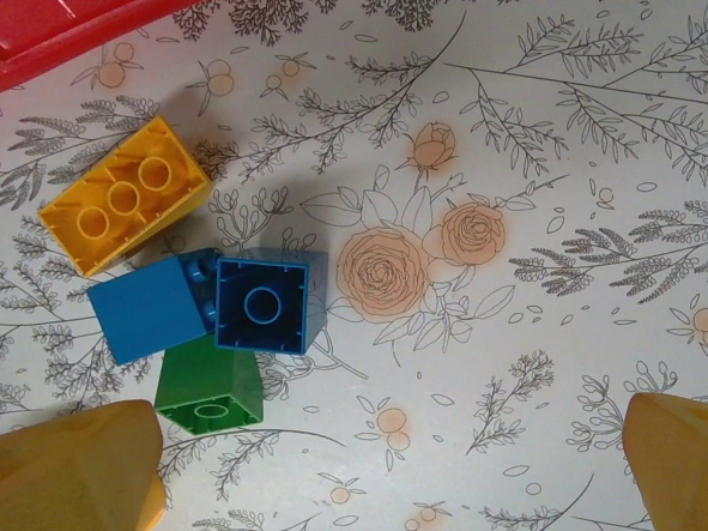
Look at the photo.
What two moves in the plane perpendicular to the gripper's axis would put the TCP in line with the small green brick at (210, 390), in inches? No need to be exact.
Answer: The alignment correction needed for the small green brick at (210, 390) in the gripper frame is 3 inches left and 2 inches down.
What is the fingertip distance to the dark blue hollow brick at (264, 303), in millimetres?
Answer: Roughly 88 millimetres.
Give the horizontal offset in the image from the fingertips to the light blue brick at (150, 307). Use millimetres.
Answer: I'd say 88 millimetres left.
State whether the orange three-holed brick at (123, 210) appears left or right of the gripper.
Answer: Pretty sure it's left.
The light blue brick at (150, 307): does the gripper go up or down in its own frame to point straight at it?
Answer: In the gripper frame, the vertical direction toward the light blue brick at (150, 307) is down.
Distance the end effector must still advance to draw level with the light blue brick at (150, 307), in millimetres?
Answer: The light blue brick at (150, 307) is 78 millimetres ahead.
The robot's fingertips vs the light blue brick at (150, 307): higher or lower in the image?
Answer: In the image, the robot's fingertips appear lower than the light blue brick at (150, 307).
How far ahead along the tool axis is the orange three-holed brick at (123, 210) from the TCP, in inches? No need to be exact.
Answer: The orange three-holed brick at (123, 210): 4 inches.
